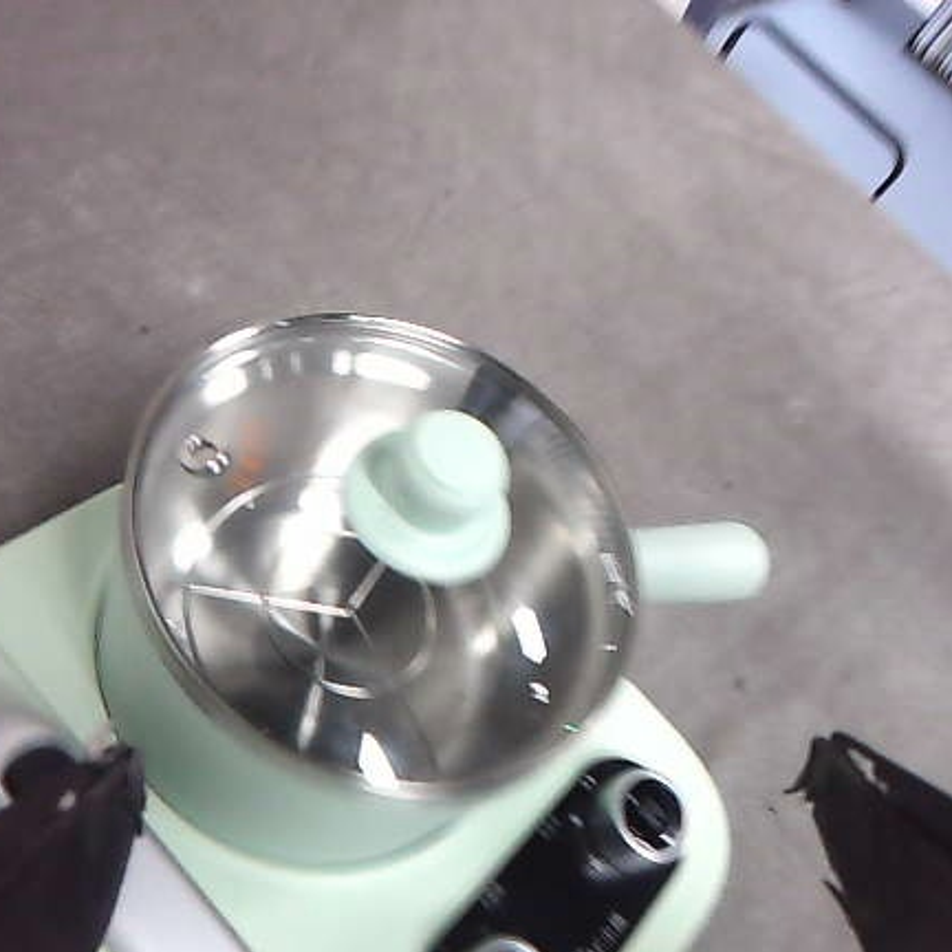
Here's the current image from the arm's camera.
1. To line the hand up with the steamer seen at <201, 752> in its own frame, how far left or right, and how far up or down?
Left: 7.6 cm; down: 8.0 cm.
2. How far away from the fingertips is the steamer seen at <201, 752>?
16.8 cm.
